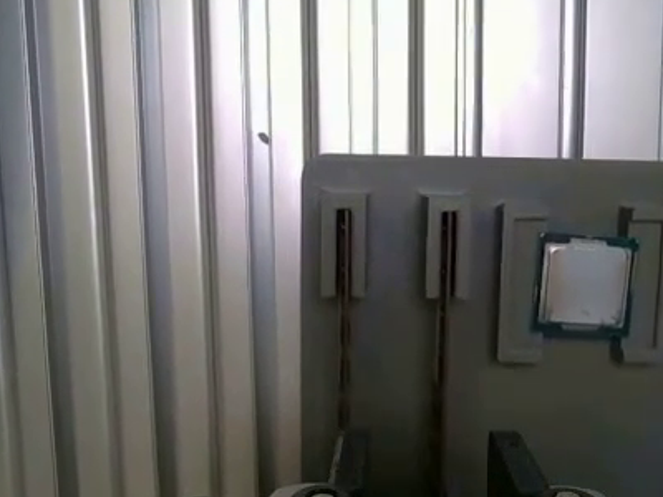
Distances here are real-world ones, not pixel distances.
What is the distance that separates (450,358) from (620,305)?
6.6 centimetres

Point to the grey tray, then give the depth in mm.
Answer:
[396,206], 242 mm

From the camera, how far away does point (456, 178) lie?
240mm

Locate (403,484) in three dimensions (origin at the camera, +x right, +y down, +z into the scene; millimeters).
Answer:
(28, 92, 251)

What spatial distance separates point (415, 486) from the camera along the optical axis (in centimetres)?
25.0

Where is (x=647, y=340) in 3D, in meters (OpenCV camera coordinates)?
(0.117, 0.034, 0.234)

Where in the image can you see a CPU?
(580, 280)

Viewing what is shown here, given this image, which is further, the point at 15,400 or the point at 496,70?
the point at 15,400

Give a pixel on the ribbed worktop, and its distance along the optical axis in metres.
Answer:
[150, 115], 0.254 metres

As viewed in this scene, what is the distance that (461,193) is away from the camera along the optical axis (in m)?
0.239

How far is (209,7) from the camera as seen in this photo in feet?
0.818

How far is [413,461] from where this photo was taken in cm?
25.0

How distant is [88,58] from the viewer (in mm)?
253

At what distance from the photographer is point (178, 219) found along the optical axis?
256 mm

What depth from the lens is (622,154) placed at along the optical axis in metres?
0.243

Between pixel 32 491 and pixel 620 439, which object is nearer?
pixel 620 439

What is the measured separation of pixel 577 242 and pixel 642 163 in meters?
0.042

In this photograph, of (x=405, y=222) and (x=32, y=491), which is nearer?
(x=405, y=222)

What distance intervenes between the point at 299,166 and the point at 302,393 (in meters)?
0.087

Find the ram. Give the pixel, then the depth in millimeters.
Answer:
[440,348], 239 millimeters

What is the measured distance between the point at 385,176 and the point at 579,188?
0.072 metres
